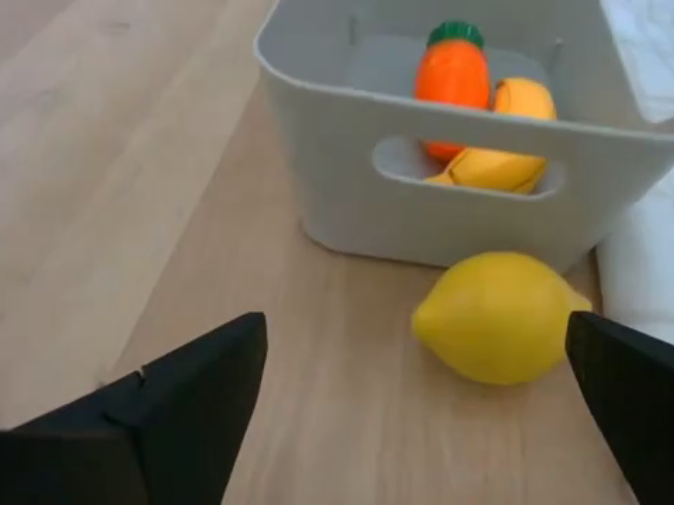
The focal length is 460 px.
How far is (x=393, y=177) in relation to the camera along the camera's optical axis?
0.143m

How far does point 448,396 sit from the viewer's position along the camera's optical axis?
0.151 m

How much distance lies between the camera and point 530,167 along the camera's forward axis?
17.9 centimetres

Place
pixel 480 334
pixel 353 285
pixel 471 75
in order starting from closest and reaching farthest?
pixel 480 334, pixel 353 285, pixel 471 75

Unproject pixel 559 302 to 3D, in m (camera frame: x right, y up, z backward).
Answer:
(0.067, -0.015, -0.131)

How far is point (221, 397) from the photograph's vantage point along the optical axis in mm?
85

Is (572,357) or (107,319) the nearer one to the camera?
(572,357)

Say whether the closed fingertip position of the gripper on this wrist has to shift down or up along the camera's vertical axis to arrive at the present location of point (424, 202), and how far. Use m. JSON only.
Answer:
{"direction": "up", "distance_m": 0.037}

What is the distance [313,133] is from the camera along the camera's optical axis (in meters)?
0.136

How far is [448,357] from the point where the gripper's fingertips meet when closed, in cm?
3.4

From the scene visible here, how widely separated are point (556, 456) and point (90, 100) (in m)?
0.273

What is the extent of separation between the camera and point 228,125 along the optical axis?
0.787 feet

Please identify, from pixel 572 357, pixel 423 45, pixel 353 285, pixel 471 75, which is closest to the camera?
pixel 572 357

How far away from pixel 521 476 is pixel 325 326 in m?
0.082

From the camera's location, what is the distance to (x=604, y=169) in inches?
4.80

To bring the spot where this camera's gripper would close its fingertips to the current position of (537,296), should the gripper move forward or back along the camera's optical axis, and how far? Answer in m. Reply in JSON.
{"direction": "forward", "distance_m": 0.020}

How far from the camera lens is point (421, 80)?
0.213m

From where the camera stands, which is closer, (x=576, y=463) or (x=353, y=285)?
(x=576, y=463)

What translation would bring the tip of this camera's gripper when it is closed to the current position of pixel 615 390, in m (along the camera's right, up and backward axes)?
(0.034, -0.007, 0.025)

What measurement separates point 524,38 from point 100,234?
0.832 ft

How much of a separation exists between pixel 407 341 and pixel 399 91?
0.152 meters

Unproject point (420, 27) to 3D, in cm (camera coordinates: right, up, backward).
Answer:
(5.2, 14.0, -27.8)

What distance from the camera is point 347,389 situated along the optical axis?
15.4 cm

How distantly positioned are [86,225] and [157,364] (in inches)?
5.65

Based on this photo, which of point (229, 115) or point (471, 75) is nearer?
point (471, 75)

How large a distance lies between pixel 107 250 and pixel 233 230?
50mm

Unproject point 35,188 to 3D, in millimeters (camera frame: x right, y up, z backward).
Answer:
(-132, 28, -213)
